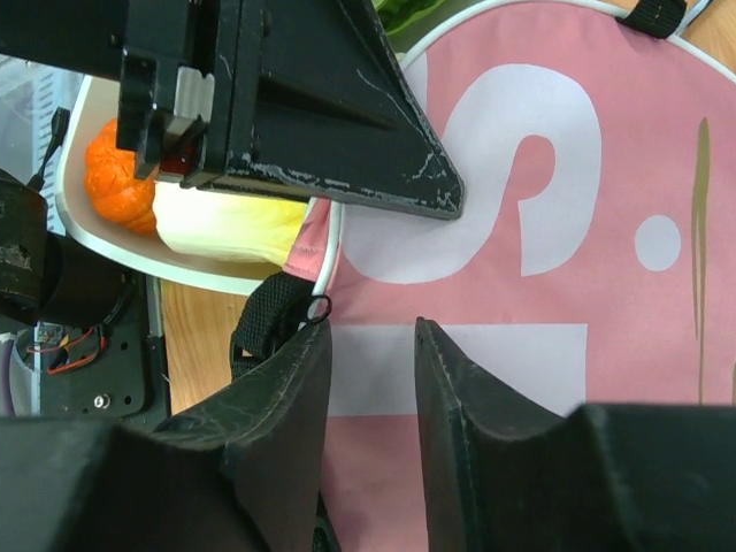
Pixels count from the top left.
Question: Which way should I slide the picture under the crop box to centre the pink bag at pixel [627, 282], left or right?
Answer: left

Question: If the black strap at pixel [660, 25] slid a bit rightward in the camera's view, would the room between it and the gripper become smaller or larger?
Answer: larger

